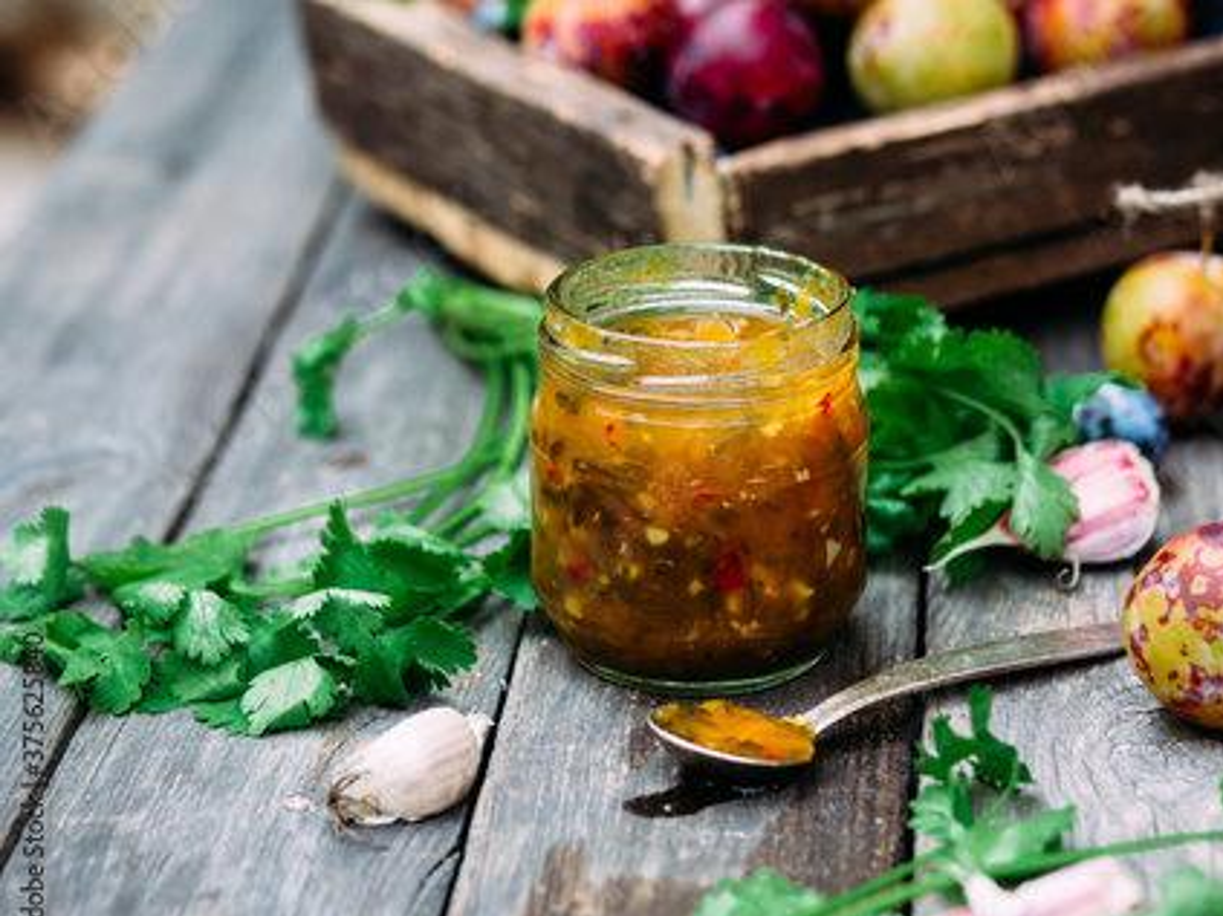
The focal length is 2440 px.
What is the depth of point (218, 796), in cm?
49.6
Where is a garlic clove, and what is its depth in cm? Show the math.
Pixel: (409, 770)
Opposite edges: (331, 813), (490, 726)
Span in pixels = √((490 - 331)² + (813 - 726)²) = 181 px
True span ≈ 3.6 cm
Distance = focal length × true span / span in pixels = 2440 × 3.6 / 181 = 48.5 cm
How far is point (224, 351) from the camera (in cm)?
72.0
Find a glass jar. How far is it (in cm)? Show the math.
Pixel: (698, 466)
Opposite edges: (698, 247), (698, 692)
Span in pixels = 692 - 247 = 445 px
True span ≈ 9.3 cm
Distance = focal length × true span / span in pixels = 2440 × 9.3 / 445 = 51.0 cm
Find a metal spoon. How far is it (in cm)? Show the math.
Pixel: (903, 686)
Opposite edges: (683, 761), (1117, 628)
Span in pixels = √((1117 - 683)² + (761 - 628)²) = 454 px
True span ≈ 9.7 cm
Distance = focal length × true span / span in pixels = 2440 × 9.7 / 454 = 52.1 cm
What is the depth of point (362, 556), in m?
0.541
